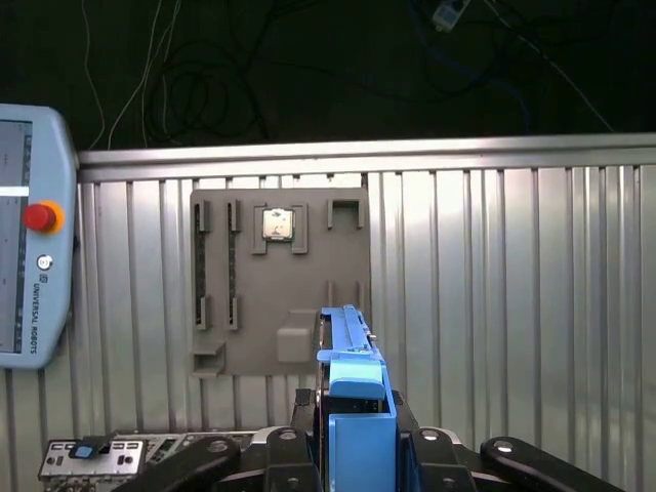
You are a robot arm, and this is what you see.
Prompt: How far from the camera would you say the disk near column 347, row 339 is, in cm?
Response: About 17.0 cm

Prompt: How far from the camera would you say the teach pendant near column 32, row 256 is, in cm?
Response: About 44.8 cm

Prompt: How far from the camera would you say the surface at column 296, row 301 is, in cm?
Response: About 47.3 cm

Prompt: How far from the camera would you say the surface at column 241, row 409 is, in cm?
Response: About 48.6 cm

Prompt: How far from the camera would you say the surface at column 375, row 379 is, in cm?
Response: About 13.0 cm

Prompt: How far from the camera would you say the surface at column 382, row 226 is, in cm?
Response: About 47.8 cm

